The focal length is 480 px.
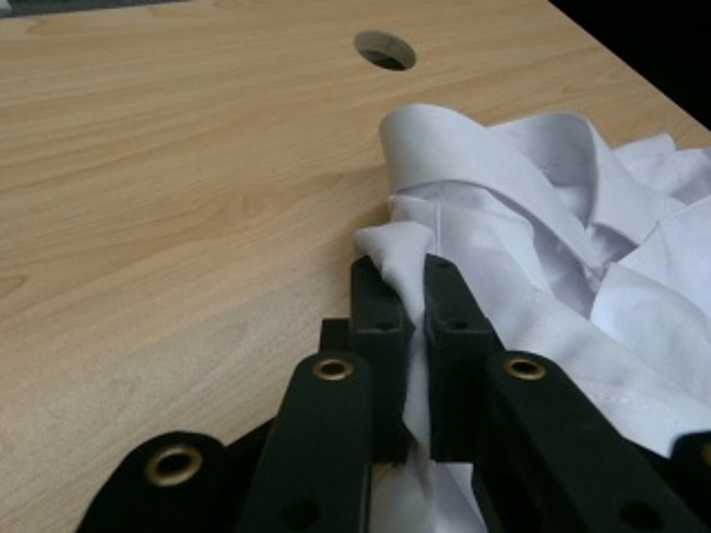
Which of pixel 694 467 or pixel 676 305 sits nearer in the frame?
pixel 694 467

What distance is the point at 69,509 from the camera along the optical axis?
15.9cm

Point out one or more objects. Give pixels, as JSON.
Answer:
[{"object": "white shirt", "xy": [594, 254]}]

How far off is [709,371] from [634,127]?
27.0cm

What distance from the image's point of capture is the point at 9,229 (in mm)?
207

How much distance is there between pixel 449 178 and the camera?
18.8 centimetres

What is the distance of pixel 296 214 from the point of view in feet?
0.839

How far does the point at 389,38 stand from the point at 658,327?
0.283 metres

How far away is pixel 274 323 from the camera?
0.218 metres

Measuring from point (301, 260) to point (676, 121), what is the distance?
0.388 metres

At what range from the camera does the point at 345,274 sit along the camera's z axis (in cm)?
24.3

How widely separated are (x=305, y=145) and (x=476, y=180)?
0.128 m

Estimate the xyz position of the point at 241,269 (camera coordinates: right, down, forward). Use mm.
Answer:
(-54, 2, 228)

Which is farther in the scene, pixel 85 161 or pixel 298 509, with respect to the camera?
pixel 85 161

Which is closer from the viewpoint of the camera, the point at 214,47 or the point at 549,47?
the point at 214,47

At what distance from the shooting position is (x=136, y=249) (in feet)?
0.717

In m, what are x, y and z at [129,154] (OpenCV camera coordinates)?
(-0.117, -0.058, 0.247)

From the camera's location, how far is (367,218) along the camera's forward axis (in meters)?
0.268
